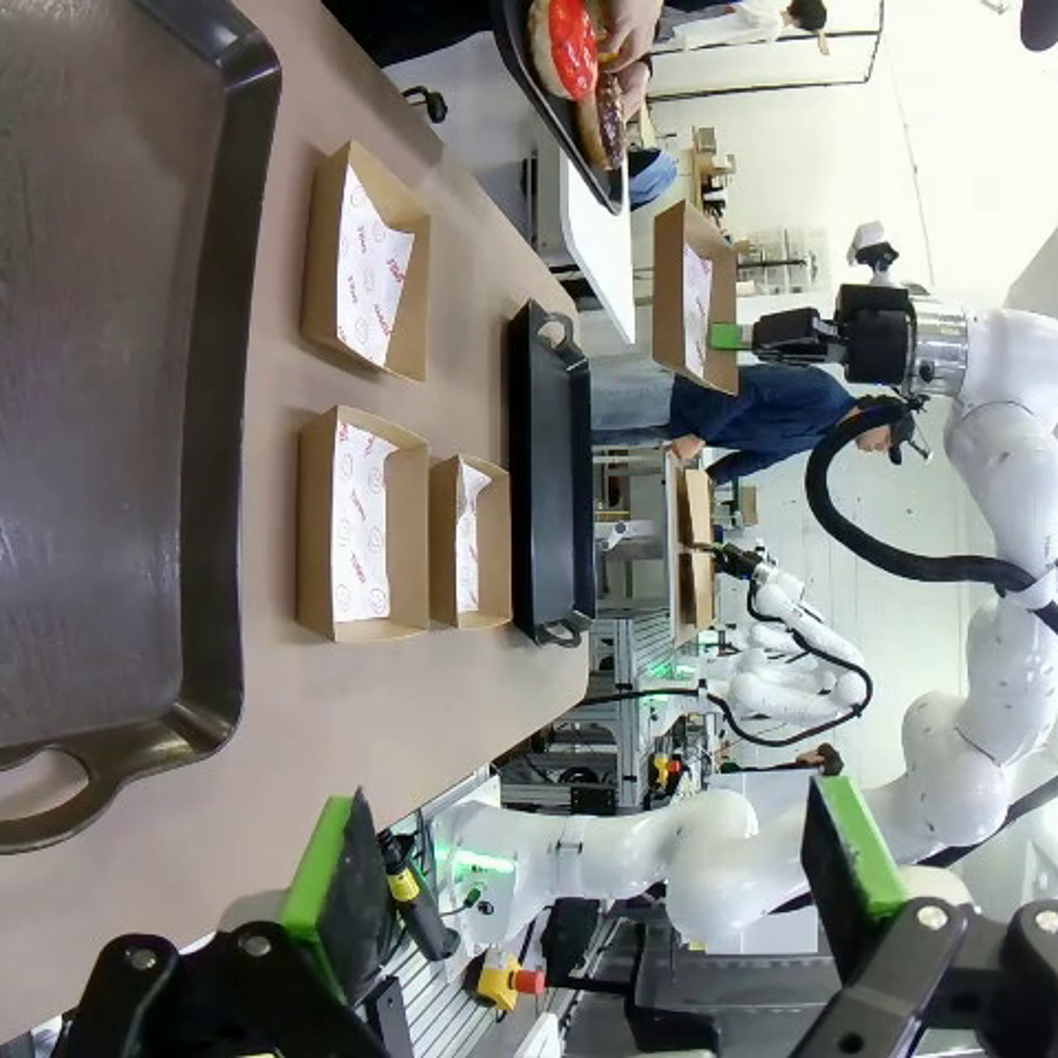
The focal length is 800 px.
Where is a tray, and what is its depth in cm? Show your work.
Position in the image: (547, 373)
Edges: (547, 313), (554, 642)
Apparent size = sqrt((554 - 547)^2 + (642 - 313)^2) = 329 px
Real size ≈ 40.2 cm
Distance = focal length * real size / apparent size = 800 * 40.2 / 329 = 97.8 cm
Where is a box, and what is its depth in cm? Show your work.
Position in the image: (406, 468)
Edges: (363, 413), (363, 642)
Apparent size = 642 - 413 = 229 px
Real size ≈ 15.8 cm
Distance = focal length * real size / apparent size = 800 * 15.8 / 229 = 55.2 cm
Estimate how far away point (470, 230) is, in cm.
76.2
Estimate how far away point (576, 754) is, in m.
2.700
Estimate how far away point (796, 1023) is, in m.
3.546
